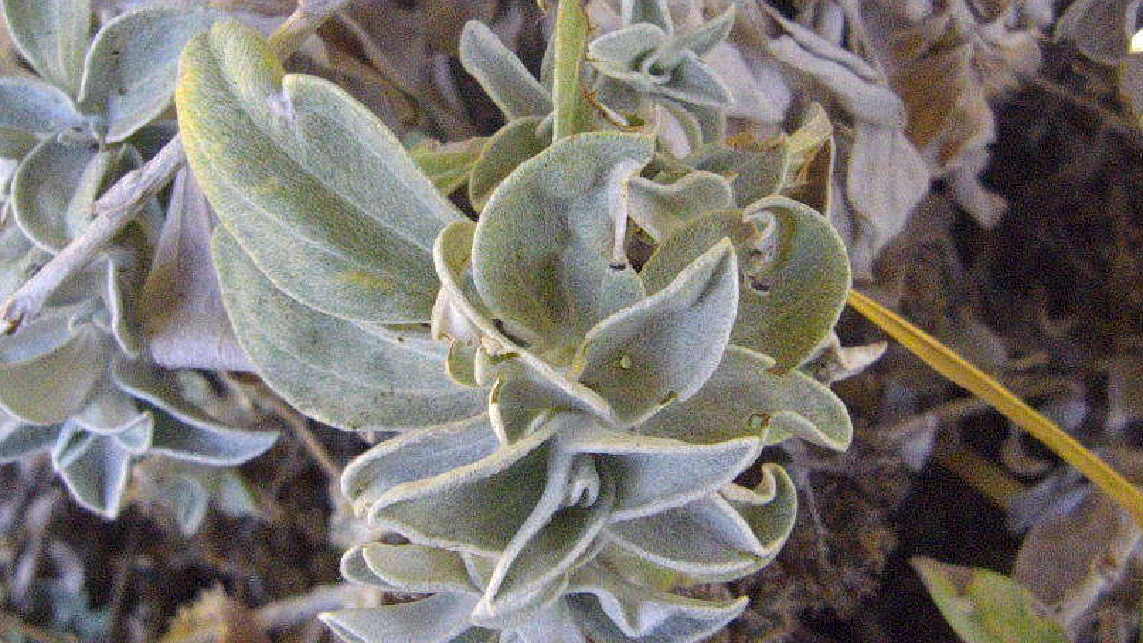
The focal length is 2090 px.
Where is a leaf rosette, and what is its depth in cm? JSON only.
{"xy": [536, 333], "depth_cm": 20.5}
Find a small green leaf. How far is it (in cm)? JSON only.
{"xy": [309, 181], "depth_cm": 20.3}
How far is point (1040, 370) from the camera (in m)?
0.310
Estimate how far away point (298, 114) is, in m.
0.201
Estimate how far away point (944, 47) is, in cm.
27.5
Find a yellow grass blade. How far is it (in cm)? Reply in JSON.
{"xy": [1075, 459], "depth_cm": 25.3}
